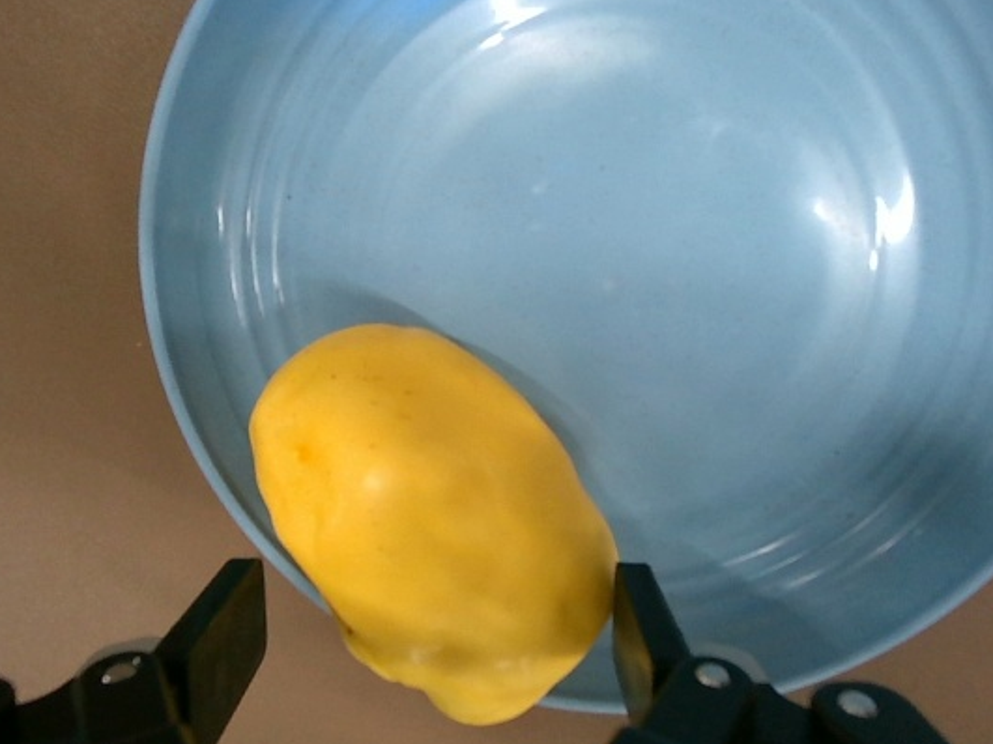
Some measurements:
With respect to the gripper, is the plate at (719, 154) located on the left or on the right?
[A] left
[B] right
B
